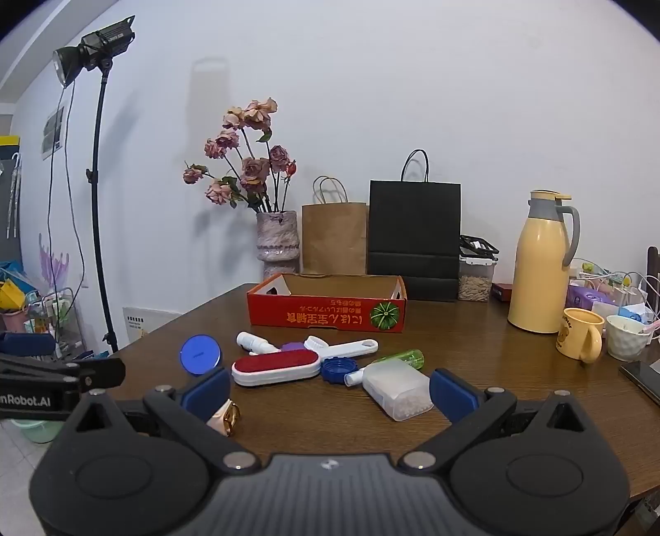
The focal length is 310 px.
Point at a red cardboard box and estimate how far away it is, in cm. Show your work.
Location: (287, 300)
Edges: (247, 298), (405, 304)
Size in pixels = sqrt((405 - 247)**2 + (304 - 298)**2) = 158 px
Physical size ~ 32.3 cm
Distance = focal length * physical size / size in pixels = 310 * 32.3 / 158 = 63.4 cm
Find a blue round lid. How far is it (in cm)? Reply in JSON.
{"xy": [200, 354], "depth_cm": 43.0}
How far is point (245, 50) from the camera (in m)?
0.83
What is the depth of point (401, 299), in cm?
62.8
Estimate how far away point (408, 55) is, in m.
0.73
